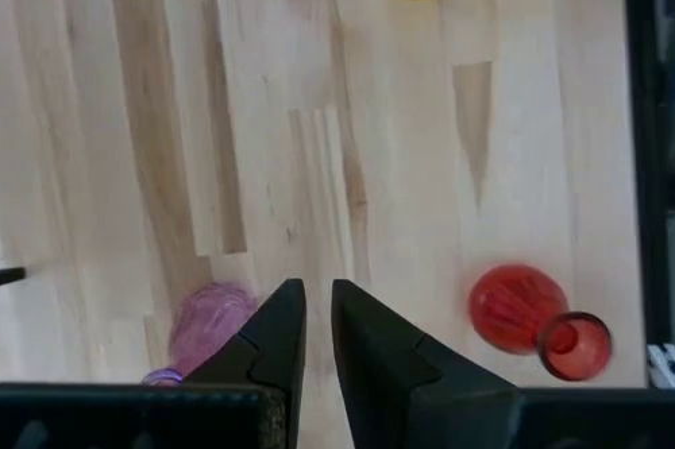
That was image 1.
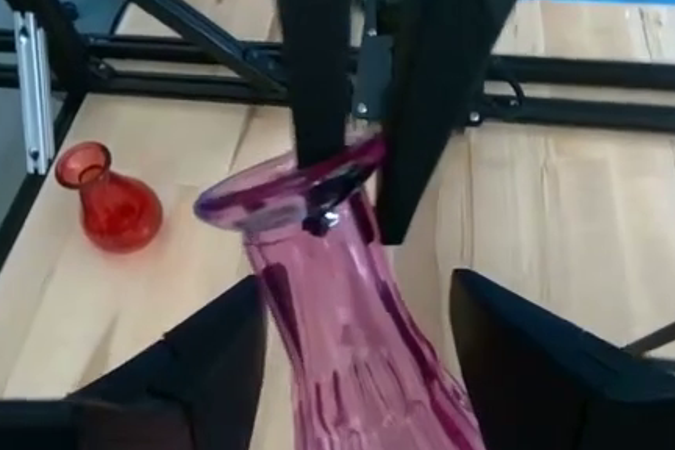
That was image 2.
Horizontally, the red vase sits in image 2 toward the left.
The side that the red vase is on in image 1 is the right.
